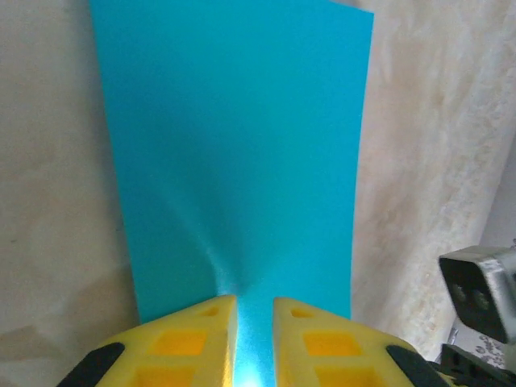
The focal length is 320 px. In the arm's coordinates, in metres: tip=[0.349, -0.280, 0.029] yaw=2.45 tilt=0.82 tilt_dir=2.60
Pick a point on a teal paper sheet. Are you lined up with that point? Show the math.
Teal paper sheet: pixel (234, 98)
Where the gripper would land, going straight down: (226, 293)
Error right in the picture ≈ 0.006 m
Error up in the picture ≈ 0.060 m
Picture right, in the arm's axes = (cos(yaw), sin(yaw)) = (cos(2.45), sin(2.45)) = (-0.770, 0.638)
Picture up, in the arm's axes = (-sin(yaw), cos(yaw)) = (-0.638, -0.770)
Move = error right · picture right + error up · picture up = 0.006 · (-0.770, 0.638) + 0.060 · (-0.638, -0.770) = (-0.043, -0.042) m
Goal = tip + move = (0.349, -0.280) + (-0.043, -0.042) = (0.306, -0.322) m
Distance to move = √((-0.043)² + (-0.042)²) = 0.060 m
Lined up (within 0.02 m)? 0.060 ≥ 0.02, so no
